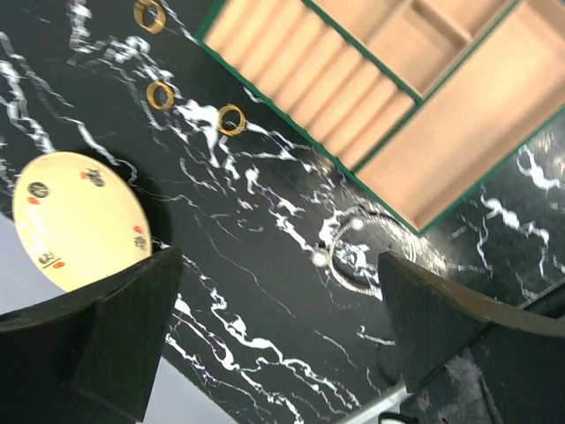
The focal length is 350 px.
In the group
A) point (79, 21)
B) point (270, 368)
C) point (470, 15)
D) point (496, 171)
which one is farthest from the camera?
point (270, 368)

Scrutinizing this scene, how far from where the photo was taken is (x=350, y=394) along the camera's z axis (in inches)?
13.18

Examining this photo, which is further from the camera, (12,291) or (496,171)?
(12,291)

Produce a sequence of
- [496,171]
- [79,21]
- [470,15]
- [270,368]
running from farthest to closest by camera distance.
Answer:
[270,368] → [79,21] → [496,171] → [470,15]

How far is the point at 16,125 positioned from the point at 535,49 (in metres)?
0.431

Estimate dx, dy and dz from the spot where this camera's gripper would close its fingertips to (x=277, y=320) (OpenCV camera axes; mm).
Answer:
(-4, 80, 178)

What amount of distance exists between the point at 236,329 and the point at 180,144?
0.186 metres

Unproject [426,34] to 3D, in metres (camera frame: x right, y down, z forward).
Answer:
(0.094, -0.118, 0.223)

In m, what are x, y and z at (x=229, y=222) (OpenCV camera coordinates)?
(-0.048, 0.006, 0.306)

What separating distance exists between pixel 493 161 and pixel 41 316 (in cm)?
25.8

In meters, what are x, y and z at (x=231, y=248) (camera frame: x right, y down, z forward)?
(-0.047, 0.030, 0.314)

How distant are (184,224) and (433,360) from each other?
26.1cm

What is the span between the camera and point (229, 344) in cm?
35.0

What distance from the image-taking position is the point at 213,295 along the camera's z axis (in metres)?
0.335

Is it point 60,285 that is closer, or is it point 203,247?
point 203,247

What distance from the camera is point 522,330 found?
0.068 metres

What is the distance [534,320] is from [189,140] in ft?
0.876

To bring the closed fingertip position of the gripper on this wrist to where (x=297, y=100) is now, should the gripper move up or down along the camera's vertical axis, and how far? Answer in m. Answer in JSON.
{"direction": "up", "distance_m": 0.100}

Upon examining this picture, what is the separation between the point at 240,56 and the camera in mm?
242

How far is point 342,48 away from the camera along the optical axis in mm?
225

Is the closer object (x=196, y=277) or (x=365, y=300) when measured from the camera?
(x=365, y=300)

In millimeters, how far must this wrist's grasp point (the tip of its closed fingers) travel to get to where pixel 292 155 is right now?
143

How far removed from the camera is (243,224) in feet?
0.998

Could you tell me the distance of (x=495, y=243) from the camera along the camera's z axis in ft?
0.851

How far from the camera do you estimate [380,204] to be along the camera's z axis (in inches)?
10.66

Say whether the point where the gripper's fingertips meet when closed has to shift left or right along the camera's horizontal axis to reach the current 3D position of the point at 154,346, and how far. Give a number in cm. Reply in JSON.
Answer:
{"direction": "left", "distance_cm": 4.4}

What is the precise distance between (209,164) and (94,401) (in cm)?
22.9
